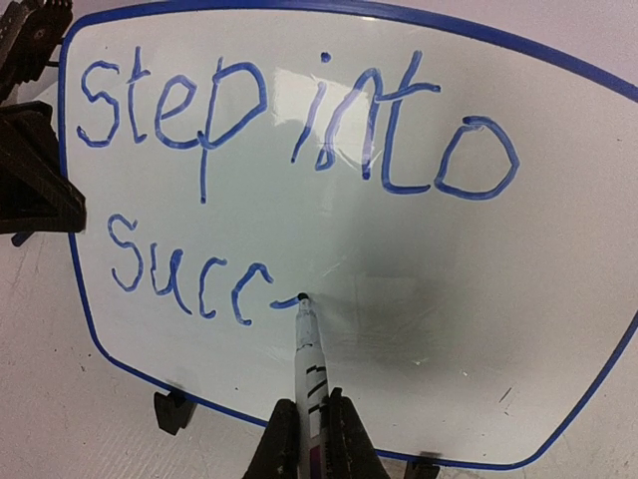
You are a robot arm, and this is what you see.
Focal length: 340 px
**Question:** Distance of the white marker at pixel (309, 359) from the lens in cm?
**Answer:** 10.2 cm

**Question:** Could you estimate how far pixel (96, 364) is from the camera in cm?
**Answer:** 21.7 cm

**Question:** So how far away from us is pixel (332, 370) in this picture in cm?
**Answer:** 15.2 cm

